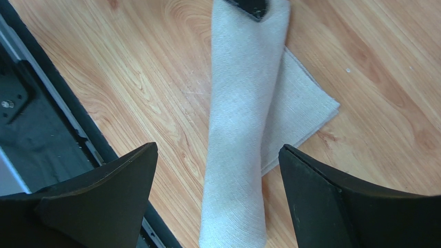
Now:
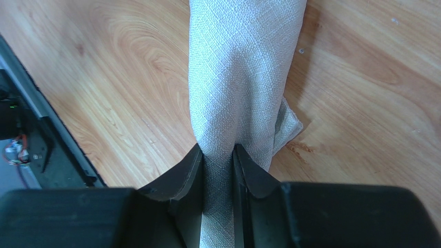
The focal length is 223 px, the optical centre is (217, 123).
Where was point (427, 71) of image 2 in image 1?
[419, 103]
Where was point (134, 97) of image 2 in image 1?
[177, 68]
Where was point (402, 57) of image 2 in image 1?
[408, 91]
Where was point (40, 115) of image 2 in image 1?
[18, 58]
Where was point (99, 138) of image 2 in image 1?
[114, 99]
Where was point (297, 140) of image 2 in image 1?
[327, 131]
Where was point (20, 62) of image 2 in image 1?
out of view
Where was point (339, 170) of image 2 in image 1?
[351, 155]
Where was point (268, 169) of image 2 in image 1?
[302, 149]
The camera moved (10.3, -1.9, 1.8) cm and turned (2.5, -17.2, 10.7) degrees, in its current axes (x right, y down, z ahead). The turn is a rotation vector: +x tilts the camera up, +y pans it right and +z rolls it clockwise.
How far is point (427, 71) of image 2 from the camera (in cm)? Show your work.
In image 1: (419, 103)
Lens distortion: small
Corrected for the turn = (419, 103) rotated by (-2.5, 17.2, -10.7) degrees = (579, 45)
Shift in x = 579 − 427 = 152 px
Pixels from centre = 579 − 217 = 362 px
Depth = (focal length × move right − pixels from centre × move ahead) / shift = (223 × 10.3 − 362 × 1.8) / 152 = (2296.9 − 651.6) / 152 = 1645.3 / 152 = 10.8 cm
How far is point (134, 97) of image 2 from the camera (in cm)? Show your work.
In image 1: (177, 68)
Lens distortion: small
Corrected for the turn = (177, 68) rotated by (-2.5, 17.2, -10.7) degrees = (236, 81)
Shift in x = 236 − 134 = 102 px
Pixels from centre = 236 − 217 = 19 px
Depth = (focal length × move right − pixels from centre × move ahead) / shift = (223 × 10.3 − 19 × 1.8) / 102 = (2296.9 − 34.2) / 102 = 2262.7 / 102 = 22.2 cm
